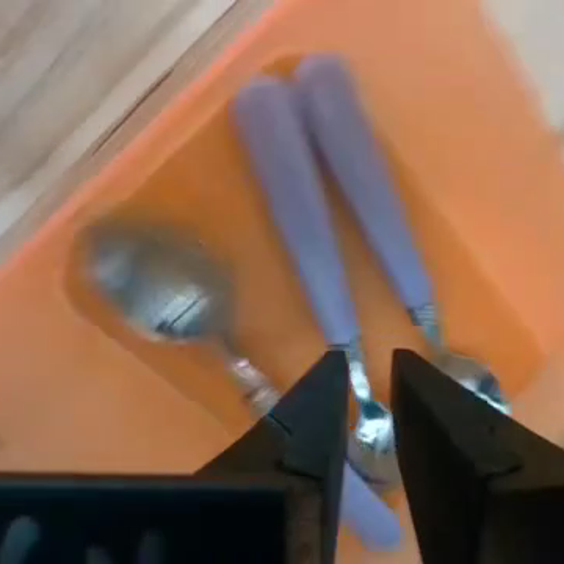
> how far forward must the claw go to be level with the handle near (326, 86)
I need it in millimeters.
Approximately 57 millimeters.
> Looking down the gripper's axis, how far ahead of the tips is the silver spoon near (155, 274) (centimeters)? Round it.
About 4 centimeters.
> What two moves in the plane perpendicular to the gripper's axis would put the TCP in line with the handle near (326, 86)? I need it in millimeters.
Move the gripper 11 millimeters left and 59 millimeters up.
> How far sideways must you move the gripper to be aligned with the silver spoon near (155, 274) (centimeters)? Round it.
Roughly 6 centimeters left.
